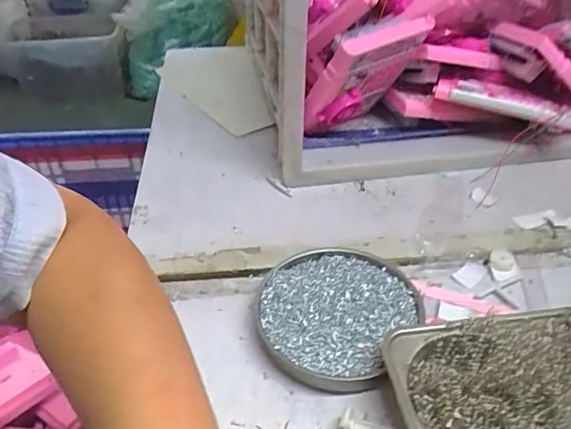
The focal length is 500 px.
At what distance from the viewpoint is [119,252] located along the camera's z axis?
299 millimetres

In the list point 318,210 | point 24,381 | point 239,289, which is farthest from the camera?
point 24,381

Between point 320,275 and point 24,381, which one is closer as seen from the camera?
point 320,275

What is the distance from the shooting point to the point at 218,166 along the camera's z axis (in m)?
0.61

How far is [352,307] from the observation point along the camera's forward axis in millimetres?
419

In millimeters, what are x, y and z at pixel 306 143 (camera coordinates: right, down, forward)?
(25, -83, 592)

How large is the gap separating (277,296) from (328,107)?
0.25m

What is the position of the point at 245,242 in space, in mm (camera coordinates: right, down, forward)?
(-41, 28, 505)

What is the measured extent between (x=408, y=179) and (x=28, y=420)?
2.291ft

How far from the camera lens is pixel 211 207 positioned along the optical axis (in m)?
0.56

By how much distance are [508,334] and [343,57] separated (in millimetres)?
296

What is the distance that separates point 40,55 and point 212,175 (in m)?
1.93

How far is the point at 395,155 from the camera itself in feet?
1.93

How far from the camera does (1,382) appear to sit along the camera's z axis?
0.80 metres

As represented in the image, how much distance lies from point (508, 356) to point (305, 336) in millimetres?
147

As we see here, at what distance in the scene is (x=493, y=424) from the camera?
12.42 inches

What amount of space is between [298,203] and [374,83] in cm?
17.2

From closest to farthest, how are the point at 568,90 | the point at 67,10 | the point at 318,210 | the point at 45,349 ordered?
1. the point at 45,349
2. the point at 318,210
3. the point at 568,90
4. the point at 67,10

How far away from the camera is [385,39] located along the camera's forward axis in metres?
0.51

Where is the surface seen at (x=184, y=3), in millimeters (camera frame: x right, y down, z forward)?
(-416, -865, 2059)

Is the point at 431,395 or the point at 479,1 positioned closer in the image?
the point at 431,395

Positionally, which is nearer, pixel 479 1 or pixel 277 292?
pixel 277 292

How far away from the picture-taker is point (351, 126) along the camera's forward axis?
643mm
